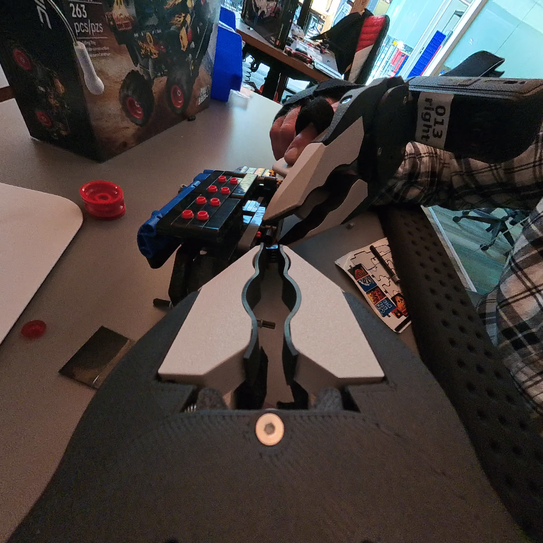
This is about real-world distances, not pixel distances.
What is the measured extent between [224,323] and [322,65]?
181.7cm

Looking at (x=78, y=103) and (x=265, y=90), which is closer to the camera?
(x=78, y=103)

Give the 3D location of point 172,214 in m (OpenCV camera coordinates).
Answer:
(-0.052, -0.030, 0.120)

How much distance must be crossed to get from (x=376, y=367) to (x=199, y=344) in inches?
2.12

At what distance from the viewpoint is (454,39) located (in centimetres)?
282.3

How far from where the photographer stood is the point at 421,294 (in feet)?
0.887

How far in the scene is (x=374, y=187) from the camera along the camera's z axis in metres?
0.211

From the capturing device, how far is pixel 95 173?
234 millimetres

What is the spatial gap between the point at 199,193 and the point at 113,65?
0.187 metres

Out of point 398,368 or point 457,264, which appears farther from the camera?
point 457,264

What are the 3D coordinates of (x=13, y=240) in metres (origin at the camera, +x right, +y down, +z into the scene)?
(-0.188, -0.023, 0.166)

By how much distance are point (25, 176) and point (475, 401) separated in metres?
0.448

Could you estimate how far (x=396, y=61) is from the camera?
3.971 m

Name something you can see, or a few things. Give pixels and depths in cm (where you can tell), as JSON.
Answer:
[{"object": "red wheel", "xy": [102, 199], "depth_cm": 20.5}, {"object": "box", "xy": [100, 71]}, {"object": "truck", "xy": [205, 211], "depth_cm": 12.0}]

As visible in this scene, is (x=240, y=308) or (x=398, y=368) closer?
(x=398, y=368)

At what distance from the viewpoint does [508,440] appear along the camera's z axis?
0.188m

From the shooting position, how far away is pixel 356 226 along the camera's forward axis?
0.346m

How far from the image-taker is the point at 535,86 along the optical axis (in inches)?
5.07
